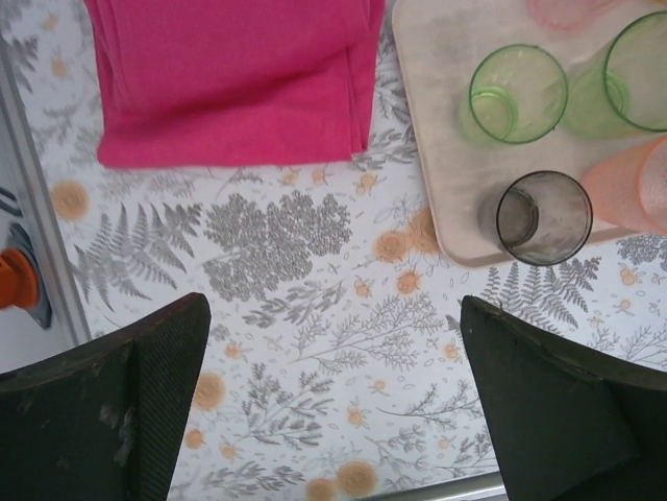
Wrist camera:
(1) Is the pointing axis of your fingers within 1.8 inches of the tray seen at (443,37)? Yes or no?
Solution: no
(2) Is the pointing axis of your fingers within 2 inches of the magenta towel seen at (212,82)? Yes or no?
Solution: no
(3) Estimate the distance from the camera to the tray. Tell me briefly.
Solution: Roughly 14.9 inches.
